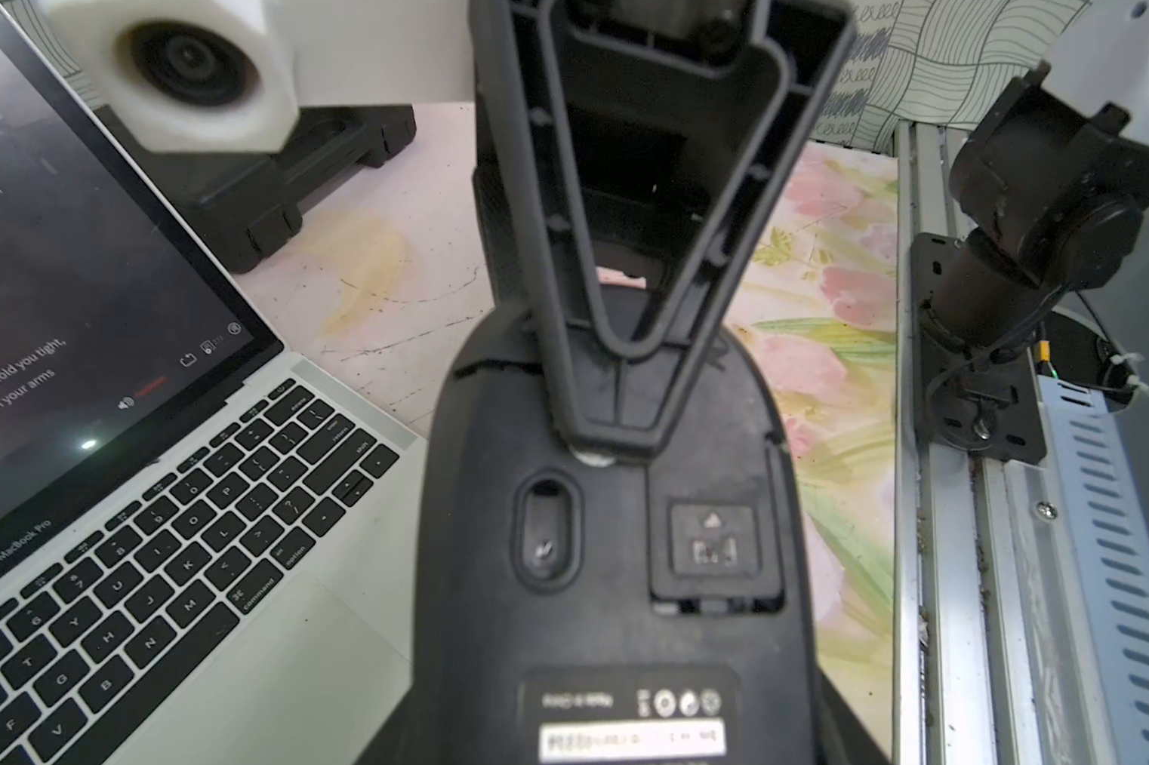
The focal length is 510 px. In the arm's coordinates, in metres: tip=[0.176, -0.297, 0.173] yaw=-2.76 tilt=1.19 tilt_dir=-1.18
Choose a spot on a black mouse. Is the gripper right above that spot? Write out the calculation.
Black mouse: pixel (603, 569)
Where the gripper would land: (613, 670)
Error right in the image ≈ 0.000 m
Error up in the image ≈ 0.001 m
Image right, in the arm's axes = (cos(yaw), sin(yaw)) = (cos(-2.76), sin(-2.76)) = (-0.928, -0.372)
Image up, in the arm's axes = (-sin(yaw), cos(yaw)) = (0.372, -0.928)
Move = error right × image right + error up × image up = 0.000 × (-0.928, -0.372) + 0.001 × (0.372, -0.928) = (0.000, -0.001) m
Goal = tip + move = (0.176, -0.297) + (0.000, -0.001) = (0.176, -0.298) m
Distance to move = √(0.000² + (-0.001)²) = 0.001 m
Lined up (within 0.02 m)? 0.001 < 0.02, so yes
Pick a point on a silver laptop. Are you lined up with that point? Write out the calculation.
Silver laptop: pixel (235, 711)
Where the gripper would land: (613, 670)
Error right in the image ≈ -0.166 m
Error up in the image ≈ 0.020 m, ignoring height (the point only appears below the landing spot because of the viewpoint)
Image right, in the arm's axes = (cos(yaw), sin(yaw)) = (cos(-2.76), sin(-2.76)) = (-0.928, -0.372)
Image up, in the arm's axes = (-sin(yaw), cos(yaw)) = (0.372, -0.928)
Move = error right × image right + error up × image up = -0.166 × (-0.928, -0.372) + 0.020 × (0.372, -0.928) = (0.161, 0.043) m
Goal = tip + move = (0.176, -0.297) + (0.161, 0.043) = (0.337, -0.254) m
Distance to move = √(0.161² + 0.043²) = 0.167 m
Lined up (within 0.02 m)? 0.167 ≥ 0.02, so no
